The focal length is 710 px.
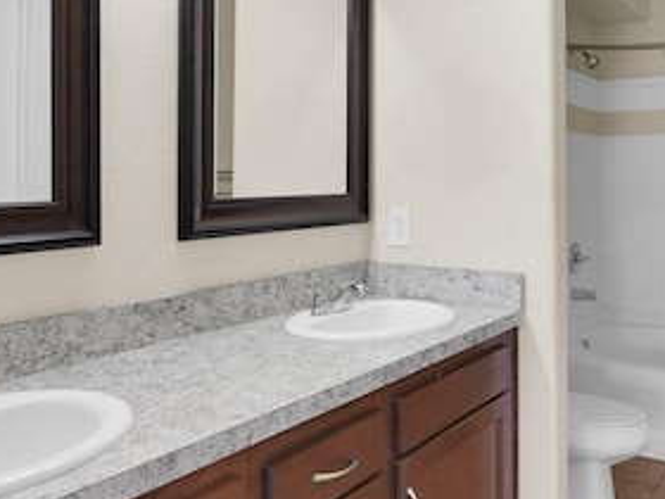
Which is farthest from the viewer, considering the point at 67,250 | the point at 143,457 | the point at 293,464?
the point at 67,250

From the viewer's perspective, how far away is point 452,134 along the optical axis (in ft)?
6.60

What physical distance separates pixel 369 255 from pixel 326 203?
0.26m

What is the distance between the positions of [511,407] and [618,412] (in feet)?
2.60

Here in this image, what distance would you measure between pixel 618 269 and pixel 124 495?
3.46m

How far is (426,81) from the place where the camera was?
6.75 ft

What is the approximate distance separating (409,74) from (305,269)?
26.0 inches

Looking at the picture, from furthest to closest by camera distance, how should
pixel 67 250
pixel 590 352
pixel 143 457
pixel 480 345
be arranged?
pixel 590 352 > pixel 480 345 > pixel 67 250 > pixel 143 457

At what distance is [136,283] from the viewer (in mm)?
1636

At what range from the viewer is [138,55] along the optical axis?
1.60m

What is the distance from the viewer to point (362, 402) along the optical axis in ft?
4.68

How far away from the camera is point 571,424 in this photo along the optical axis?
2447 millimetres

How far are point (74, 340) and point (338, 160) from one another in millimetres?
904

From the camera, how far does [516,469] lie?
1985mm

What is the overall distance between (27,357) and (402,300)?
3.29 feet

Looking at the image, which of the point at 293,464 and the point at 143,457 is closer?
the point at 143,457

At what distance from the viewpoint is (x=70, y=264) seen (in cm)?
152

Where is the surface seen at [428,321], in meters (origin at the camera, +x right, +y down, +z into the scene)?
(0.26, 0.18, 1.86)

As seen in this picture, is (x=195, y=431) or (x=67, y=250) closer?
(x=195, y=431)

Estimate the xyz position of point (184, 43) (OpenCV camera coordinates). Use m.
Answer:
(-0.34, -0.48, 1.66)

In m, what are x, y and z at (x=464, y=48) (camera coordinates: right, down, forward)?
(0.38, -0.58, 1.96)

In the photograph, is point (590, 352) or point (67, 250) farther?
point (590, 352)

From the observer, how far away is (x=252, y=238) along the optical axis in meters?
1.90
